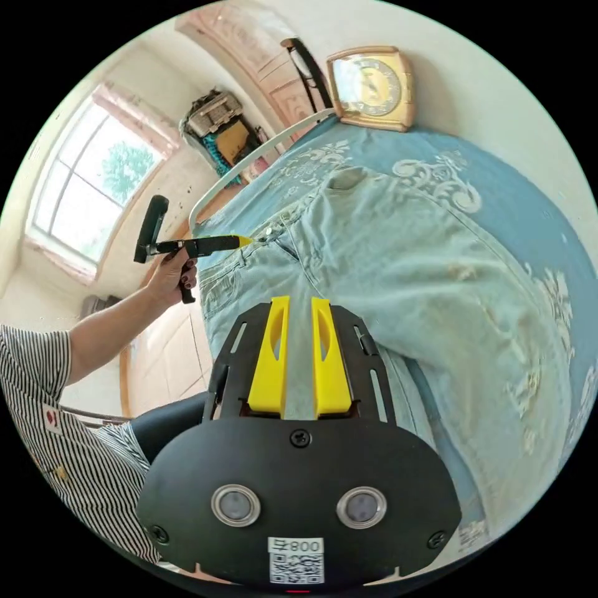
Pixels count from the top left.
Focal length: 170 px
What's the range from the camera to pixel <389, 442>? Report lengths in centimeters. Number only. 4.1
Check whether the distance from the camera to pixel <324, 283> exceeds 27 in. no
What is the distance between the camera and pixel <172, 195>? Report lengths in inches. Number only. 67.6
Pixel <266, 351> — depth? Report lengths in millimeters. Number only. 79
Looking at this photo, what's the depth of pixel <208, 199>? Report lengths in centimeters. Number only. 53.8
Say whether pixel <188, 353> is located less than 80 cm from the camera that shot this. no
